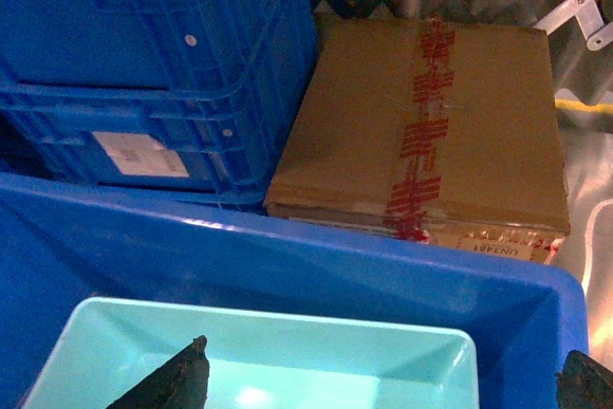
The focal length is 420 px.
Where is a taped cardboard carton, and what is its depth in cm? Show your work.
Location: (434, 116)
Endpoints: (300, 106), (562, 150)
Apparent size = √((562 − 300)² + (150 − 106)²) = 266 px
Real size ≈ 38.2 cm
Distance from the camera = focal length × real size / apparent size = 420 × 38.2 / 266 = 60.3 cm
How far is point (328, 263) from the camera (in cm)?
30.4
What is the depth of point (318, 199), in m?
0.532
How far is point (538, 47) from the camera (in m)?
0.712
